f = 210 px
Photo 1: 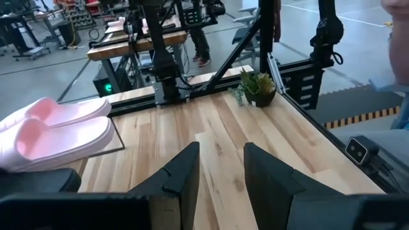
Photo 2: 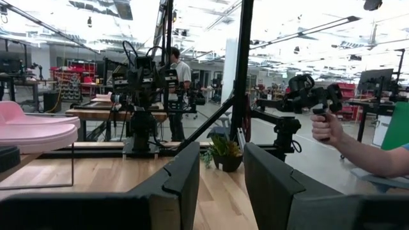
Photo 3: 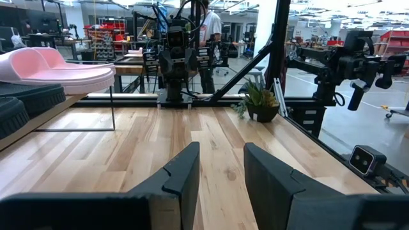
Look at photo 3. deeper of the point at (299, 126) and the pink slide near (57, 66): the point at (299, 126)
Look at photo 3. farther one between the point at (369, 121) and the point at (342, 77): the point at (369, 121)
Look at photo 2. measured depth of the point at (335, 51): 196 inches
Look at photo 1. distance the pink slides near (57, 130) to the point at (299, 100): 33 inches
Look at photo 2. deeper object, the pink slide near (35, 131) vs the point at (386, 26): the point at (386, 26)
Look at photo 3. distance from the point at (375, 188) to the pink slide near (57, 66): 26 inches
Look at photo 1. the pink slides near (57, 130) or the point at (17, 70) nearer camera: the pink slides near (57, 130)
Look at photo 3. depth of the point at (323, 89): 32 inches
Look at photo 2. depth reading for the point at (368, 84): 142 inches
